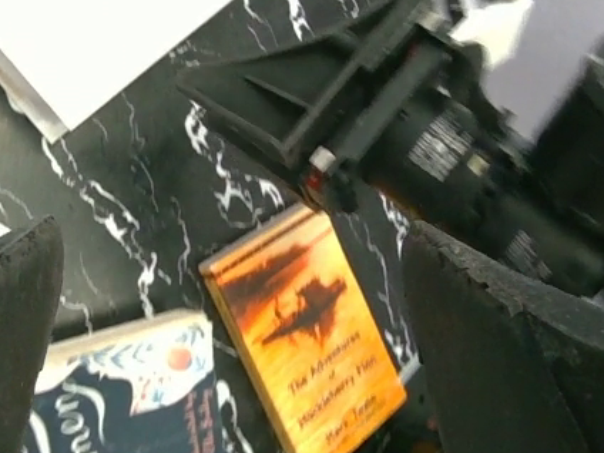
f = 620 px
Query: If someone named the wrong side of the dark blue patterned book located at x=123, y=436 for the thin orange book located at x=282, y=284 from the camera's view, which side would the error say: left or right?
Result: left
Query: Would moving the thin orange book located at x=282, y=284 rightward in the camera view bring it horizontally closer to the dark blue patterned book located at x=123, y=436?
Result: no
